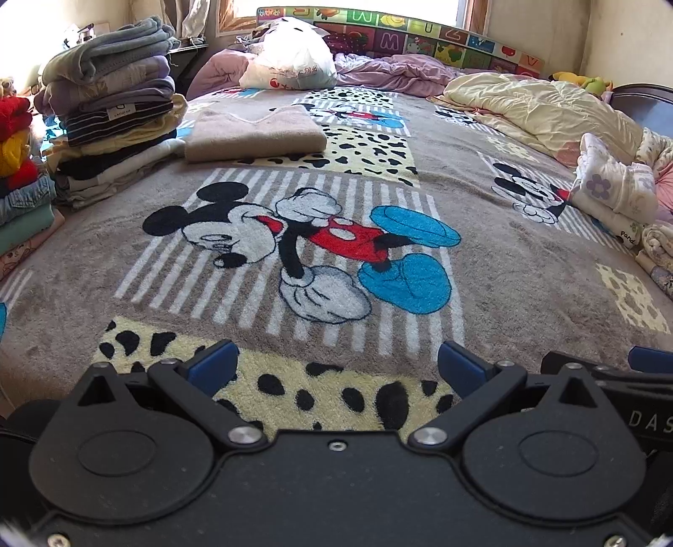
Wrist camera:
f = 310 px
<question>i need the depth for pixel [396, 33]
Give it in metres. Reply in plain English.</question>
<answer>From where the picture was taken, pixel [396, 33] is about 1.324 m away.</answer>
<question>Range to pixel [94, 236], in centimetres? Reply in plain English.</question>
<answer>The depth of pixel [94, 236] is 30.2 cm.</answer>
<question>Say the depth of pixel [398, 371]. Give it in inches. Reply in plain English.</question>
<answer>The depth of pixel [398, 371] is 9.0 in.</answer>
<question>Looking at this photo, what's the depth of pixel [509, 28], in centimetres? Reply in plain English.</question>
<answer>Pixel [509, 28] is at a depth of 118.3 cm.</answer>
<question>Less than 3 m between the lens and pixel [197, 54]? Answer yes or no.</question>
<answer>yes</answer>
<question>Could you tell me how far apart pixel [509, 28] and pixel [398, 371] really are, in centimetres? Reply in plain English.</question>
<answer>The segment joining pixel [509, 28] and pixel [398, 371] has a length of 199.0 cm.</answer>
